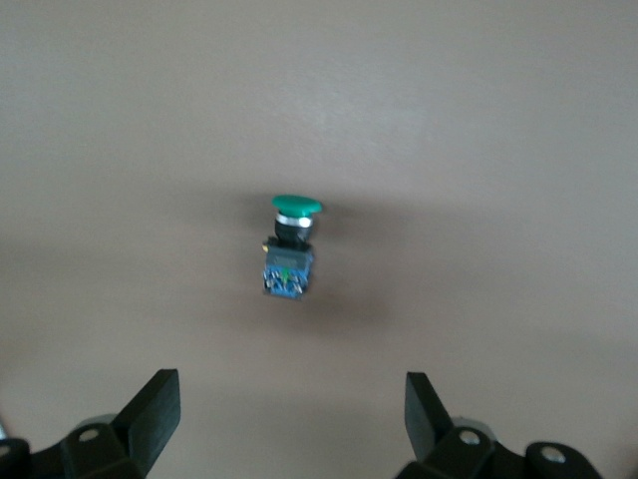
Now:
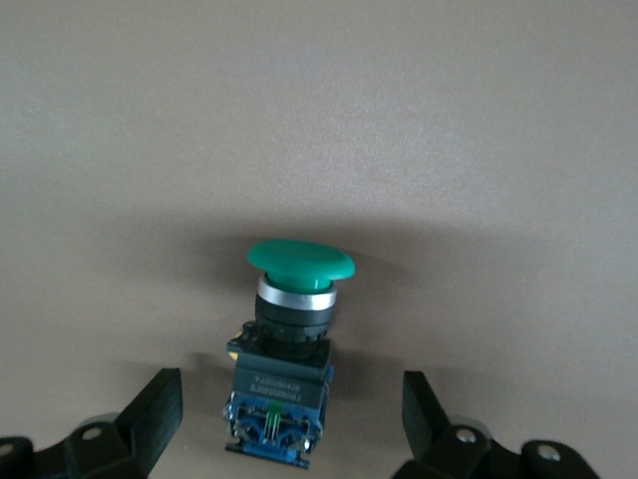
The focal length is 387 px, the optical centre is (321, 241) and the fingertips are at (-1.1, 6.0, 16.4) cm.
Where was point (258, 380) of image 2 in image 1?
[277, 258]
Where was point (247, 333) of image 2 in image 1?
[271, 240]
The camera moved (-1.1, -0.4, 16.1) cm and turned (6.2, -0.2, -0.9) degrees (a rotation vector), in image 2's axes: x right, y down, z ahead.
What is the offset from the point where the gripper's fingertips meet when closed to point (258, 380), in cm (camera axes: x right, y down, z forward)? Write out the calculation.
In image 1: (277, 258)
Lens distortion: small
With the camera's turn undone = (277, 258) rotated by (-6.2, 0.2, 0.9) degrees = (277, 300)
Disparity in y = 300 - 380 = -80 px
Pixels from centre = 300 - 241 = 59 px
Depth = (focal length × move down - pixels from centre × move ahead) / disparity = (387 × (-0.4) - 59 × 16.1) / (-80) = (-154.8 - 949.9) / (-80) = -1104.7 / (-80) = 13.8 cm
Right of the camera = (x - centre x) × depth / focal length = (258 - 321) × 13.8 / 387 = -2.2 cm
Down from the camera = (y - centre y) × depth / focal length = (380 - 241) × 13.8 / 387 = 5.0 cm
Offset = (right, down, depth) - fingertips = (-2.2, 5.0, 13.8) - (-1.1, 6.0, 16.4) = (-1.1, -1.0, -2.6) cm
Between the fingers? maybe
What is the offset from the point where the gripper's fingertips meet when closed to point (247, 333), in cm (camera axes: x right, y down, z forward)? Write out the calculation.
In image 1: (271, 240)
Lens distortion: small
With the camera's turn undone = (271, 240) rotated by (-6.2, 0.2, 0.9) degrees = (272, 281)
Disparity in y = 281 - 333 = -52 px
Pixels from centre = 281 - 241 = 40 px
Depth = (focal length × move down - pixels from centre × move ahead) / disparity = (387 × (-0.4) - 40 × 16.1) / (-52) = (-154.8 - 644) / (-52) = -798.8 / (-52) = 15.4 cm
Right of the camera = (x - centre x) × depth / focal length = (247 - 321) × 15.4 / 387 = -2.9 cm
Down from the camera = (y - centre y) × depth / focal length = (333 - 241) × 15.4 / 387 = 3.7 cm
Offset = (right, down, depth) - fingertips = (-2.9, 3.7, 15.4) - (-1.1, 6.0, 16.4) = (-1.8, -2.3, -1.0) cm
Between the fingers? no
